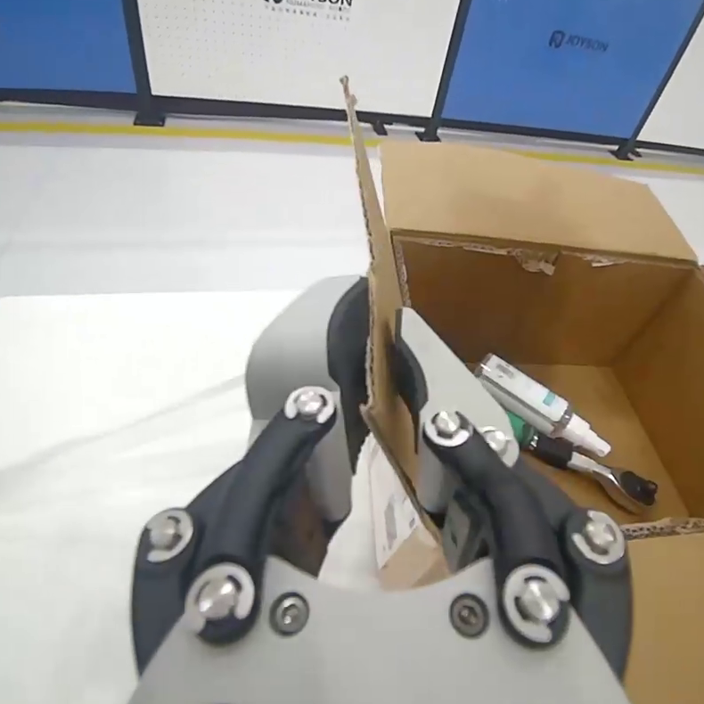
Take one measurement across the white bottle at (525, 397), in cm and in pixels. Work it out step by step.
Actual size: about 14.2 cm
Endpoints: (478, 366), (607, 452)
Size in the image = sqrt((607 - 478)^2 + (452 - 366)^2) = 155 px
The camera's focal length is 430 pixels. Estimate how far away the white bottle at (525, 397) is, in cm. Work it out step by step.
Distance = focal length * actual size / size in the image = 430 * 14.2 / 155 = 39.4 cm
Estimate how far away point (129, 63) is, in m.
1.90
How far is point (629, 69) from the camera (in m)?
2.56
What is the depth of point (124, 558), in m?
0.29
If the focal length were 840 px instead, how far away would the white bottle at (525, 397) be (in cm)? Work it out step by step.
Distance = focal length * actual size / size in the image = 840 * 14.2 / 155 = 77.0 cm
